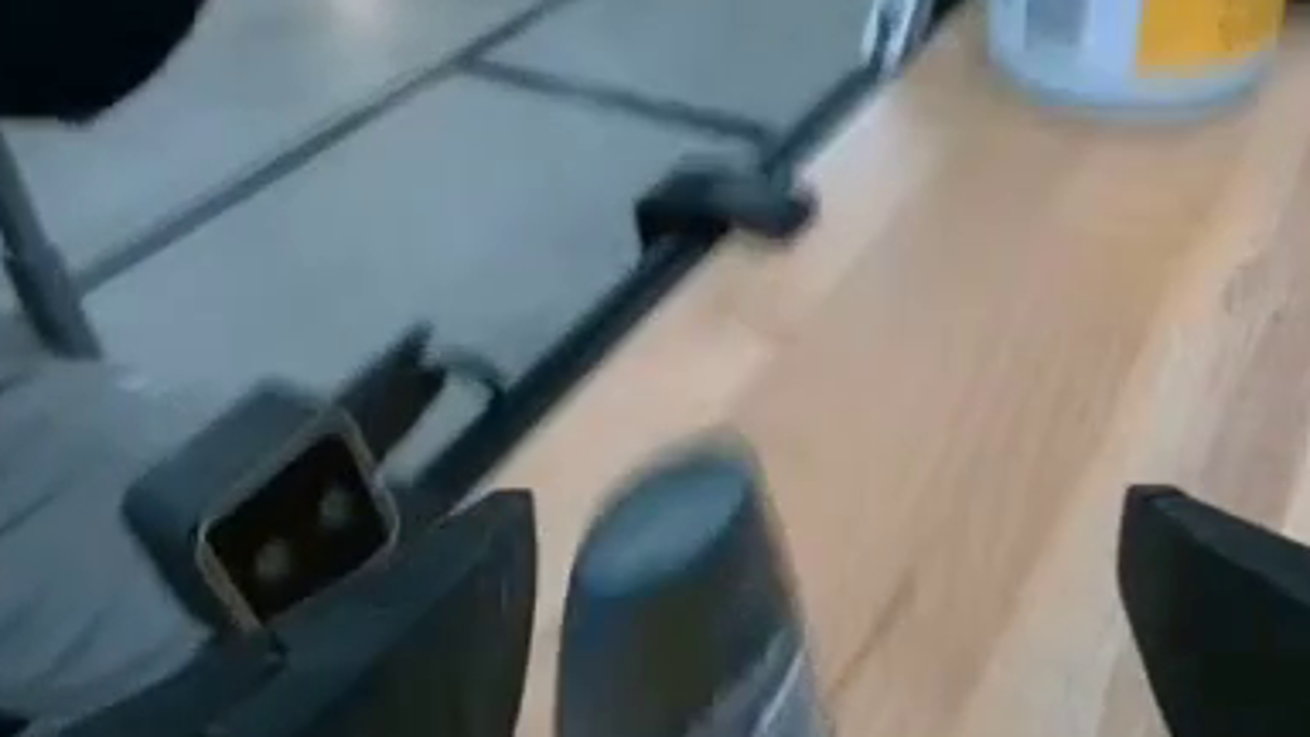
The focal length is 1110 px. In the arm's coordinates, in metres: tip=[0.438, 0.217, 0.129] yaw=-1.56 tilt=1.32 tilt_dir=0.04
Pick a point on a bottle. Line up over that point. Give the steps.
Bottle: at (694, 687)
Spot straight below the gripper: below the picture
Error right in the picture ≈ -0.017 m
Error up in the picture ≈ 0.009 m
Picture right, in the arm's axes = (cos(yaw), sin(yaw)) = (cos(-1.56), sin(-1.56)) = (0.011, -1.000)
Picture up, in the arm's axes = (-sin(yaw), cos(yaw)) = (1.000, 0.011)
Move = error right × picture right + error up × picture up = -0.017 × (0.011, -1.000) + 0.009 × (1.000, 0.011) = (0.009, 0.017) m
Target = tip + move = (0.438, 0.217) + (0.009, 0.017) = (0.447, 0.234) m
Length of the move = √(0.009² + 0.017²) = 0.019 m
Lined up before moving (within 0.02 m)? 0.019 < 0.02, so yes
